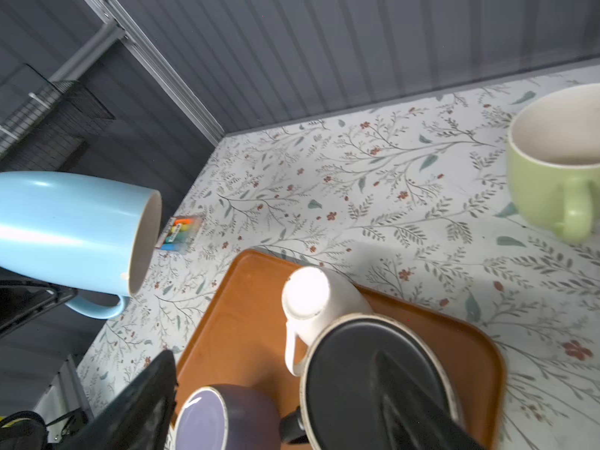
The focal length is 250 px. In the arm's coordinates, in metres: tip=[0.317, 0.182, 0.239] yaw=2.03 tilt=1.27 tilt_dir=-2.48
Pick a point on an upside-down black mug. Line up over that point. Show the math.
Upside-down black mug: pixel (375, 381)
Going straight down, the gripper lands at: (362, 406)
Offset right in the image ≈ 0.031 m
Offset up in the image ≈ -0.005 m (measured in the arm's xy plane; from this camera angle, the point appears above the landing spot)
Image right, in the arm's axes = (cos(yaw), sin(yaw)) = (cos(2.03), sin(2.03)) = (-0.443, 0.896)
Image up, in the arm's axes = (-sin(yaw), cos(yaw)) = (-0.896, -0.443)
Move = offset right × image right + offset up × image up = 0.031 × (-0.443, 0.896) + (-0.005) × (-0.896, -0.443) = (-0.009, 0.030) m
New position = tip + move = (0.317, 0.182) + (-0.009, 0.030) = (0.308, 0.212) m
Length of the move = √((-0.009)² + 0.030²) = 0.031 m
Already lined up (within 0.02 m)? 0.031 ≥ 0.02, so no
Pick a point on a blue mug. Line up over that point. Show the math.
Blue mug: pixel (51, 230)
Going straight down, the gripper lands at: (362, 406)
Offset right in the image ≈ -0.136 m
Offset up in the image ≈ 0.082 m
Image right, in the arm's axes = (cos(yaw), sin(yaw)) = (cos(2.03), sin(2.03)) = (-0.443, 0.896)
Image up, in the arm's axes = (-sin(yaw), cos(yaw)) = (-0.896, -0.443)
Move = offset right × image right + offset up × image up = -0.136 × (-0.443, 0.896) + 0.082 × (-0.896, -0.443) = (-0.013, -0.158) m
New position = tip + move = (0.317, 0.182) + (-0.013, -0.158) = (0.304, 0.024) m
Length of the move = √((-0.013)² + (-0.158)²) = 0.159 m
Already lined up (within 0.02 m)? 0.159 ≥ 0.02, so no
